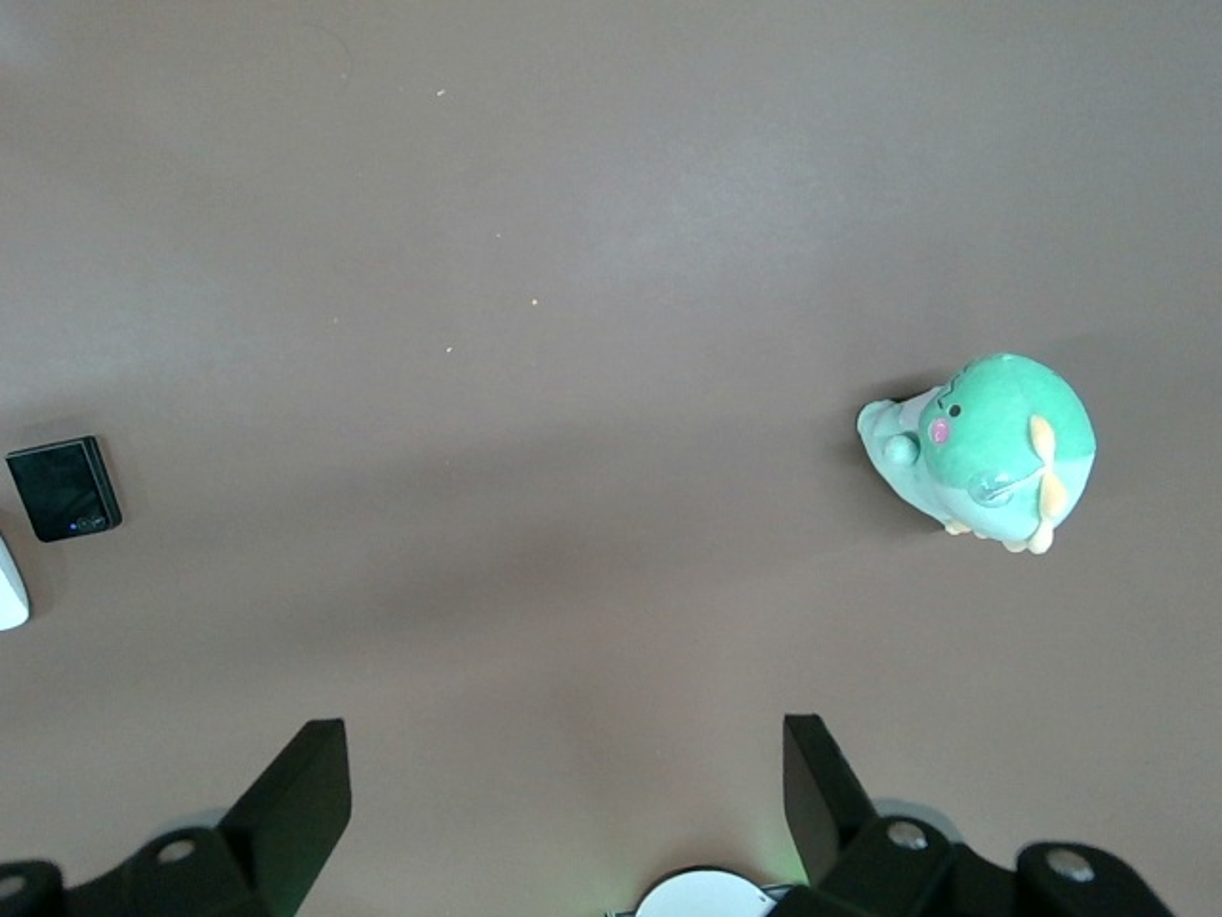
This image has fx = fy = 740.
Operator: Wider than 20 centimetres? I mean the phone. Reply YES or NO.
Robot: NO
